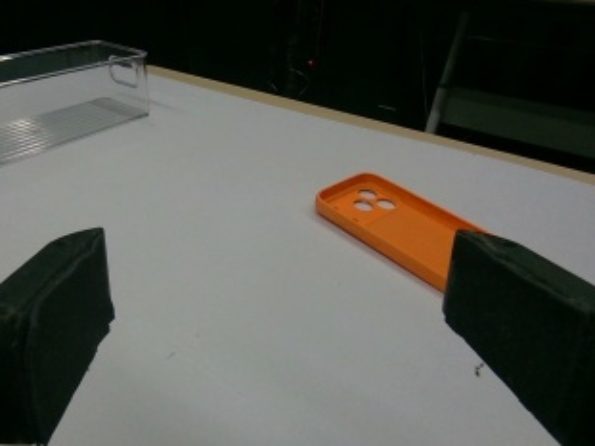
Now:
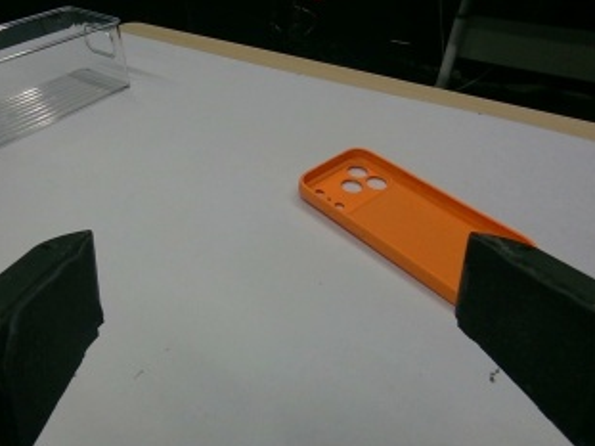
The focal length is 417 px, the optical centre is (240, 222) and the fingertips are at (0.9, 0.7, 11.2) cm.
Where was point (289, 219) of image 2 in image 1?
[305, 230]
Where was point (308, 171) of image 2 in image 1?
[325, 188]
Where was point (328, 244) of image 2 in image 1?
[344, 252]
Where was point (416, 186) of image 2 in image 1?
[423, 207]
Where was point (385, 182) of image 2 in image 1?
[393, 204]
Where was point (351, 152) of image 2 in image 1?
[361, 176]
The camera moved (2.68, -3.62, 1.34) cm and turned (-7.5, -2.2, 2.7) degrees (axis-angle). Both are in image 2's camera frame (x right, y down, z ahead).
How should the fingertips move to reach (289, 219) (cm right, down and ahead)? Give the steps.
Match in image 1: (305, 230)
Lens distortion: small
Without the rotation = (305, 230) rotated by (7.5, 2.2, -2.7) degrees = (321, 172)
Parallax in y = 172 - 219 = -47 px
Pixels from centre = 172 - 222 = -50 px
Depth = (focal length × move down - pixels from centre × move ahead) / parallax = (417 × (-3.62) - (-50) × 1.34) / (-47) = (-1509.54 - (-67)) / (-47) = -1442.54 / (-47) = 30.7 cm
Right of the camera = (x - centre x) × depth / focal length = (289 - 240) × 30.7 / 417 = 3.6 cm
Down from the camera = (y - centre y) × depth / focal length = (219 - 222) × 30.7 / 417 = -0.2 cm
Offset = (right, down, depth) - fingertips = (3.6, -0.2, 30.7) - (0.9, 0.7, 11.2) = (2.7, -0.9, 19.5) cm
Between the fingers? no
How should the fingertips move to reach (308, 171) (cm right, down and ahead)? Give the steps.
Match in image 1: (325, 188)
Lens distortion: small
Without the rotation = (325, 188) rotated by (7.5, 2.2, -2.7) degrees = (341, 127)
Parallax in y = 127 - 171 = -44 px
Pixels from centre = 127 - 222 = -95 px
Depth = (focal length × move down - pixels from centre × move ahead) / parallax = (417 × (-3.62) - (-95) × 1.34) / (-44) = (-1509.54 - (-127.3)) / (-44) = -1382.24 / (-44) = 31.4 cm
Right of the camera = (x - centre x) × depth / focal length = (308 - 240) × 31.4 / 417 = 5.1 cm
Down from the camera = (y - centre y) × depth / focal length = (171 - 222) × 31.4 / 417 = -3.8 cm
Offset = (right, down, depth) - fingertips = (5.1, -3.8, 31.4) - (0.9, 0.7, 11.2) = (4.2, -4.5, 20.2) cm
Between the fingers? no
